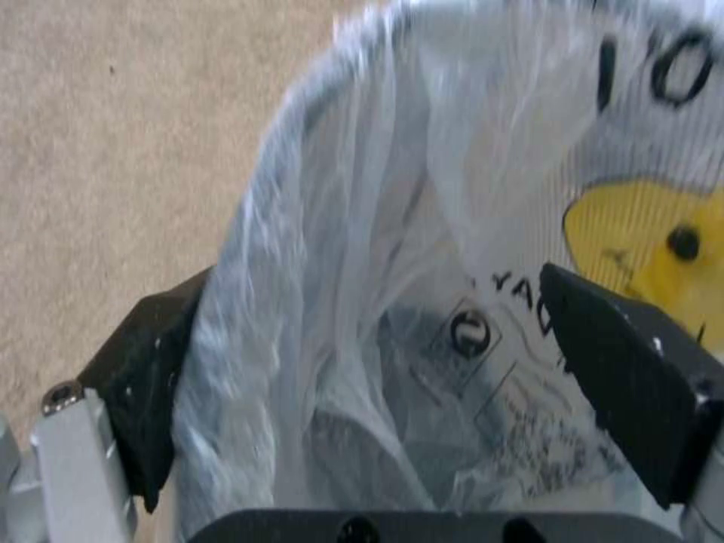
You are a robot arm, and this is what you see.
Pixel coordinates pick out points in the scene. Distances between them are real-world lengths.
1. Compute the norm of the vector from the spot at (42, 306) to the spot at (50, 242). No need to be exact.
approximately 45 mm
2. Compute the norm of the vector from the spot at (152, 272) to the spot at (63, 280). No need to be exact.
approximately 73 mm
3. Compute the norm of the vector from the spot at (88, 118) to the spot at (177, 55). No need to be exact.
approximately 101 mm
